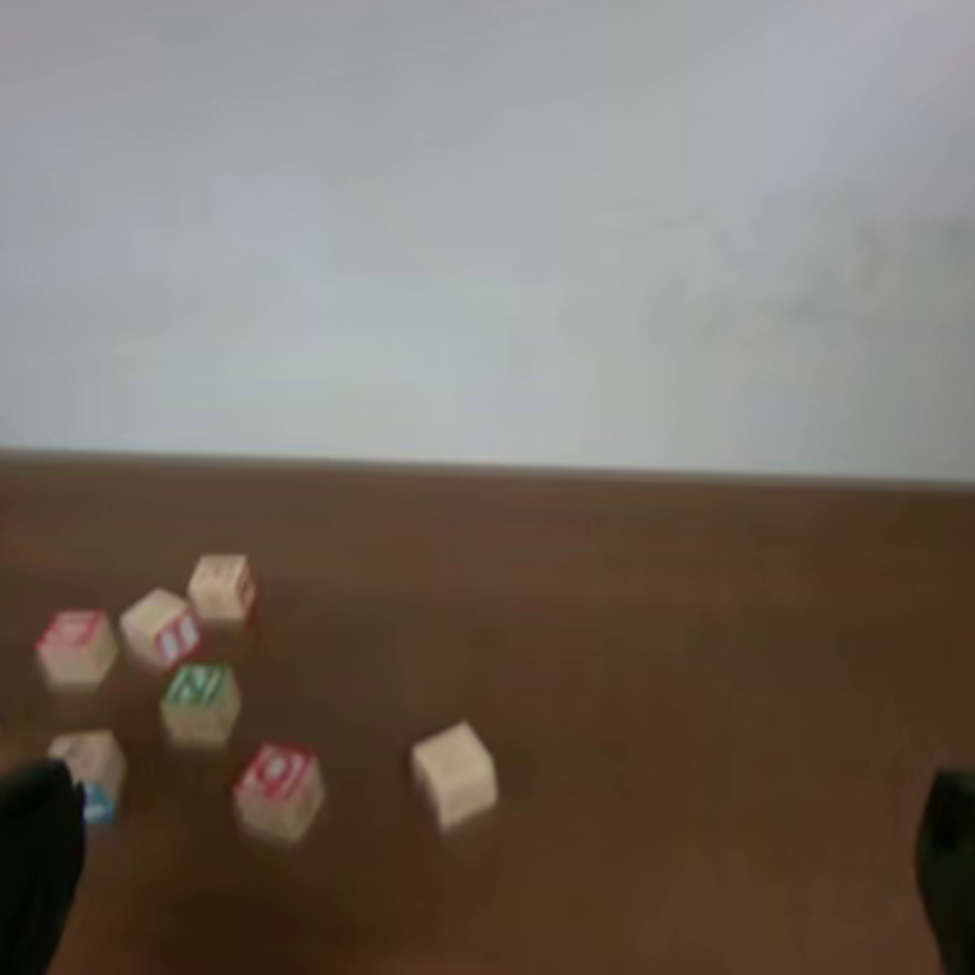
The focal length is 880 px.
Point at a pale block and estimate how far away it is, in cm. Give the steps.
Pixel: (453, 759)
Endpoints: (436, 738), (477, 814)
Size in the image = √((477 − 436)² + (814 − 738)²) = 86 px
Actual size ≈ 4.2 cm
Depth = focal length × actual size / size in the image = 880 × 4.2 / 86 = 43.0 cm
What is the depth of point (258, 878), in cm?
41.1
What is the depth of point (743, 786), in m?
0.441
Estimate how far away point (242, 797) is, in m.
0.419
